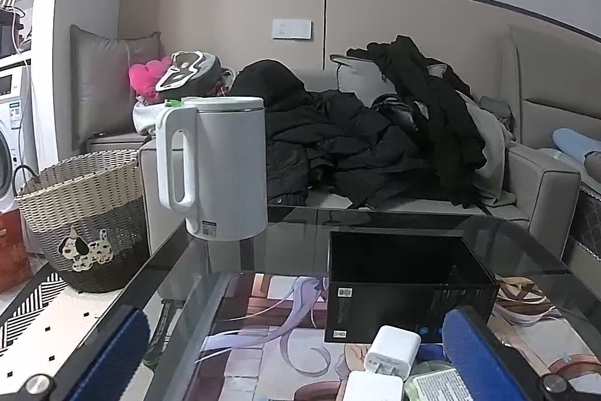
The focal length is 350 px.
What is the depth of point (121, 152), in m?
1.195
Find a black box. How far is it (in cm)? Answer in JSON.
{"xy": [370, 294], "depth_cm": 30.6}
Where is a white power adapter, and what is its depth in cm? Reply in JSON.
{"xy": [392, 353], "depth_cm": 26.9}
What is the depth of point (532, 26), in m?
1.310
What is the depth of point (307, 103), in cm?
121.8
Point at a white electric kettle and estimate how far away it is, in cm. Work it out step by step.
Position in the image: (224, 200)
Opposite edges: (209, 97), (212, 239)
Span in the image = sqrt((212 - 209)^2 + (239 - 97)^2) = 142 px
Physical span ≈ 21.8 cm
Depth = focal length * physical span / span in the image = 350 * 21.8 / 142 = 53.7 cm
